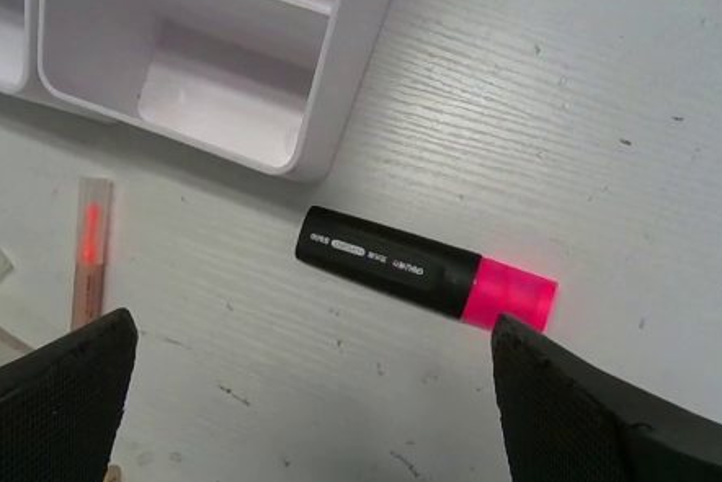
(1) sideways offset the black-pink marker at pixel x=422, y=270 vs gripper
I need it in cm.
Solution: right: 3.9 centimetres
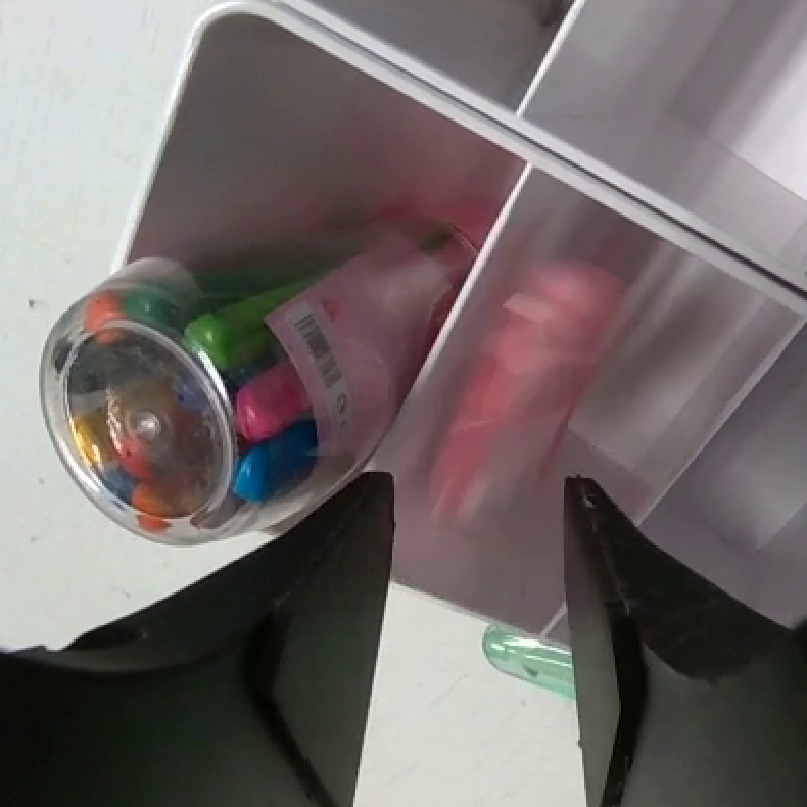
(2) sideways offset the bins at pixel x=683, y=233 vs gripper
I need it in cm.
Solution: right: 3.5 centimetres
